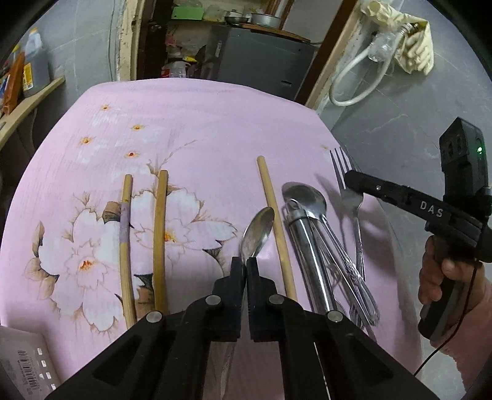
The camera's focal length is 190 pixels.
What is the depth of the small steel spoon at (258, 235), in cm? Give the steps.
Actual size ≈ 1.8 cm
Endpoints: (246, 228), (266, 240)
Size in the image = sqrt((266 - 246)^2 + (240 - 228)^2) = 23 px
Distance from the camera = focal length * actual size / size in the image = 190 * 1.8 / 23 = 14.9 cm
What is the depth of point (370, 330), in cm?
12.5
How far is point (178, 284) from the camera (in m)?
0.116
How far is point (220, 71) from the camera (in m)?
0.724
